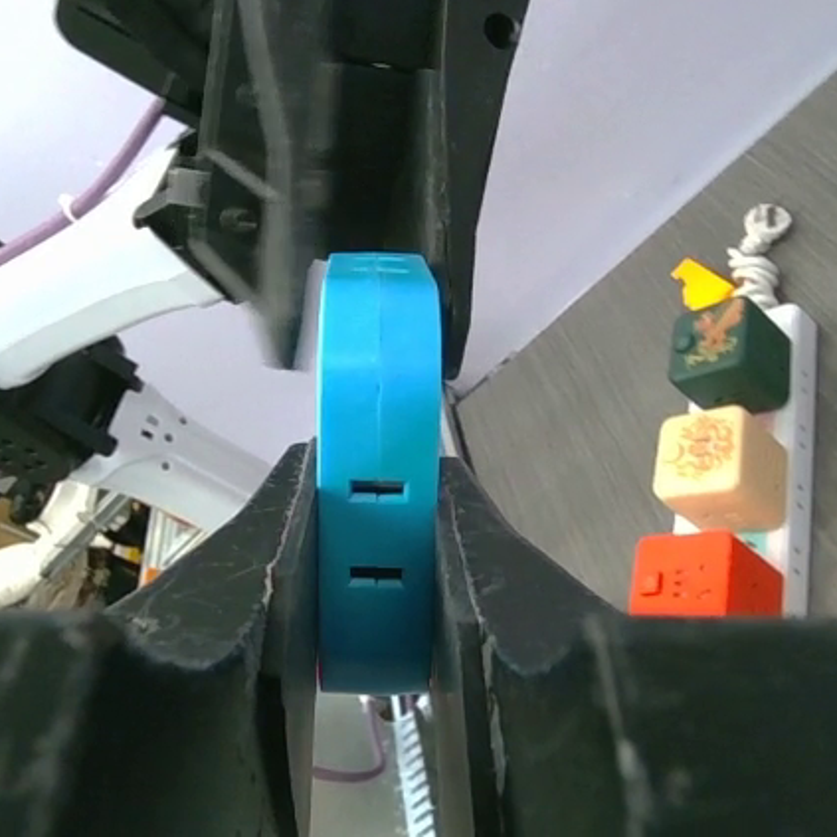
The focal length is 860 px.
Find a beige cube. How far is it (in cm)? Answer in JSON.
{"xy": [723, 462], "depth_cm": 48.6}
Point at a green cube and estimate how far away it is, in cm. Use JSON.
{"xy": [729, 367], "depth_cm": 52.5}
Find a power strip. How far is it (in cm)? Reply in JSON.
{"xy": [786, 545], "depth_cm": 49.8}
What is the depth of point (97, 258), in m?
0.381
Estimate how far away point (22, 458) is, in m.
0.498
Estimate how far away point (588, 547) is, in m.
0.648
